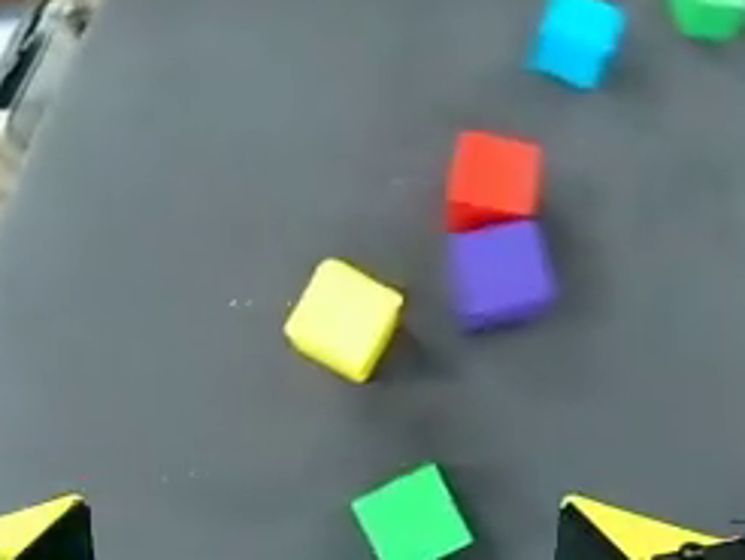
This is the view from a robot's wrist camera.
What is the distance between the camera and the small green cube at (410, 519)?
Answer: It's 0.198m away.
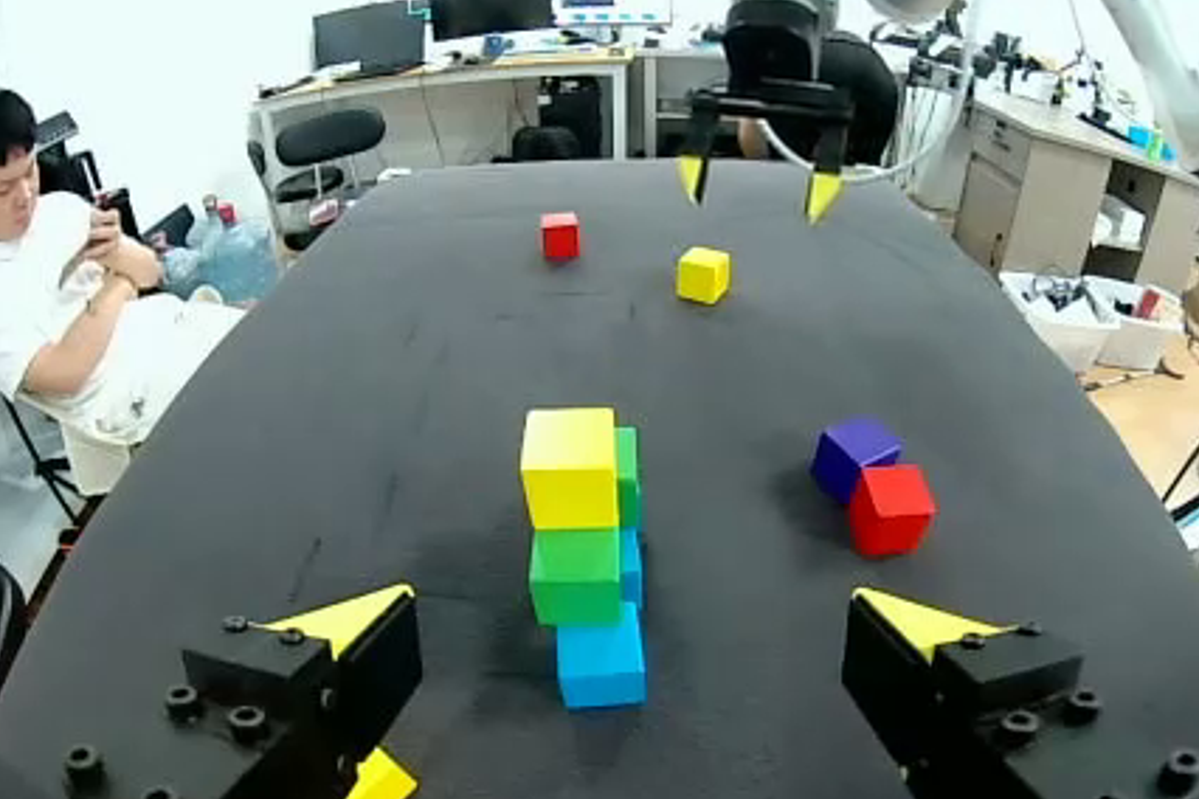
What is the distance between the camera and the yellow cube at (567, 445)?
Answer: It's 0.194m away.
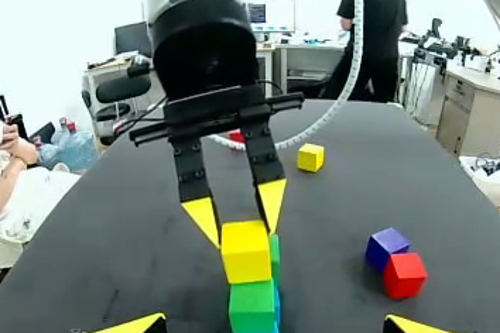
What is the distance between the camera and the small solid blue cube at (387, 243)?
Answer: It's 0.273m away.
